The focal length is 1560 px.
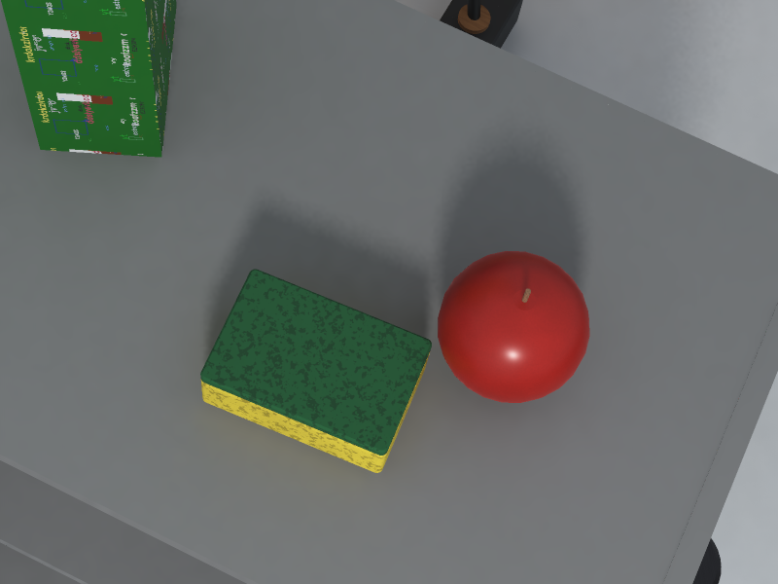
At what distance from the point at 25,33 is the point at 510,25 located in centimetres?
74.1

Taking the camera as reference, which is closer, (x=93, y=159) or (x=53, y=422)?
(x=53, y=422)

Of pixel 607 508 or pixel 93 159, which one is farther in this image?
pixel 93 159

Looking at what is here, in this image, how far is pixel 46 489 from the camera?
3.105ft

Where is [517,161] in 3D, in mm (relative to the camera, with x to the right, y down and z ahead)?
(66, -67, 799)

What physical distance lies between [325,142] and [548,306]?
163 millimetres

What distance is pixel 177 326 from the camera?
74.9 cm

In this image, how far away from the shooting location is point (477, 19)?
4.352ft

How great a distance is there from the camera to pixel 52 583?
1153 mm

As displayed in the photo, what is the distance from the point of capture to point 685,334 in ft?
2.522

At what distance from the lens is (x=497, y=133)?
804 mm

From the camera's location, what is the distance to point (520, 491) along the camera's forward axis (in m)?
0.731

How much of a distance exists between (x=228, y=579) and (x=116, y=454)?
23.5cm

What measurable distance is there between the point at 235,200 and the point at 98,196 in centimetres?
6.8

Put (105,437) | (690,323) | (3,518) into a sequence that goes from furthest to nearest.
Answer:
1. (3,518)
2. (690,323)
3. (105,437)

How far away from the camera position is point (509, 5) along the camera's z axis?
1341mm

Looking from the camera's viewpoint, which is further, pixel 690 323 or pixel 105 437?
pixel 690 323

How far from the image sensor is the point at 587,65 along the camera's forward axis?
1.380 metres

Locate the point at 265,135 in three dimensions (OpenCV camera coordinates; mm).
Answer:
(-62, -79, 793)

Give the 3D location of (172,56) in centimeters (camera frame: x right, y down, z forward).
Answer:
(-11.2, -12.1, 80.6)

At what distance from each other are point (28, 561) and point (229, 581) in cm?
28.4

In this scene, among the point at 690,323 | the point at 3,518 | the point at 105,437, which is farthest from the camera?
the point at 3,518

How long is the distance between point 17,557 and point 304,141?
51.2 centimetres
